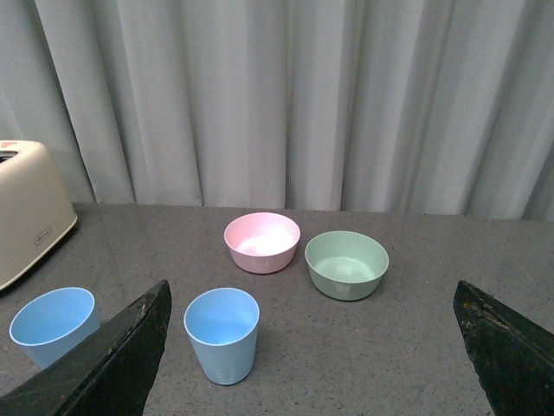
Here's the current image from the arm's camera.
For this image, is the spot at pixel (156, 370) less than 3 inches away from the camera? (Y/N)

N

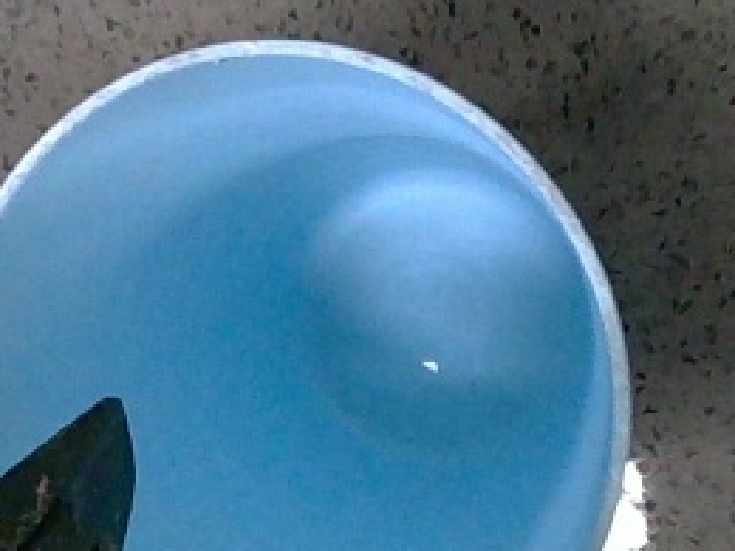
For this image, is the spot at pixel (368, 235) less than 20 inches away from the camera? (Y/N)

Y

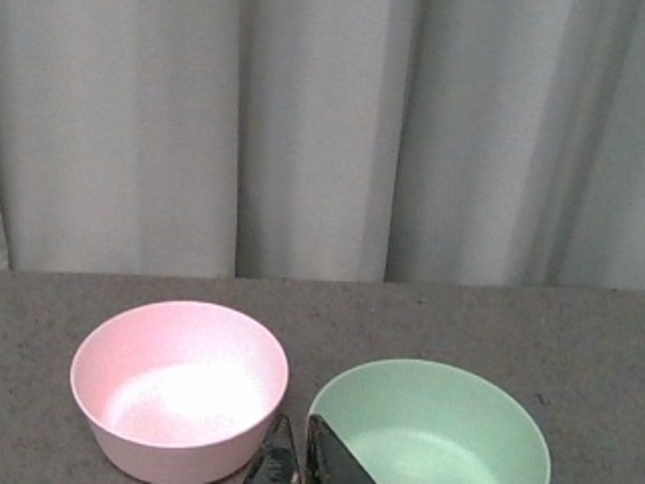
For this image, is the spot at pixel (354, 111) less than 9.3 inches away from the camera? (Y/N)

N

